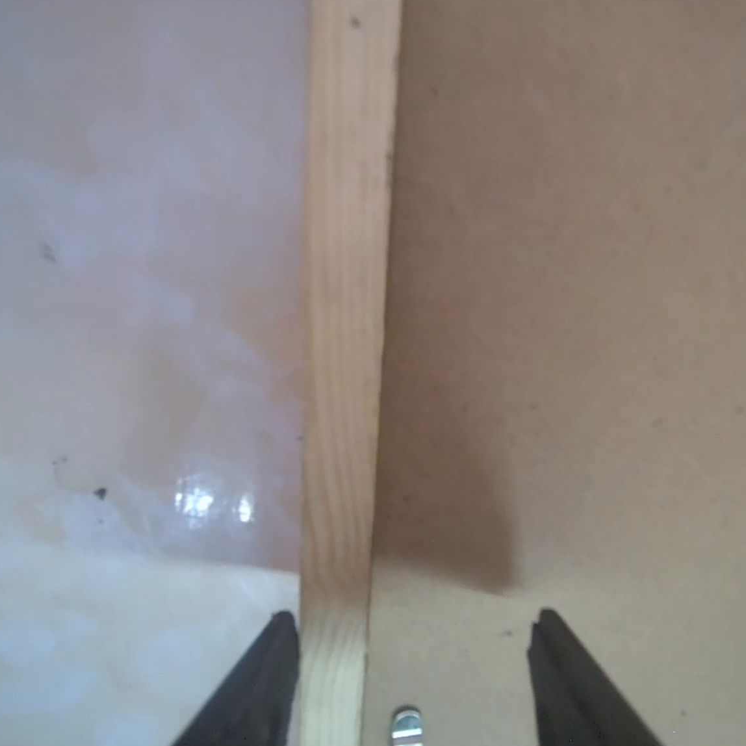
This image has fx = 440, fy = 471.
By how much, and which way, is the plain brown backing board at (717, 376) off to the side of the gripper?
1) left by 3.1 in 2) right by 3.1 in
2
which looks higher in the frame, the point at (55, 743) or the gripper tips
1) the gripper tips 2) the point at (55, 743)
1
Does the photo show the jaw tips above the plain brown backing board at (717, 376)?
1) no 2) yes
1
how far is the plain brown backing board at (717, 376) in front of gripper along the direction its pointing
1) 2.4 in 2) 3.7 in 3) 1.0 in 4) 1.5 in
4
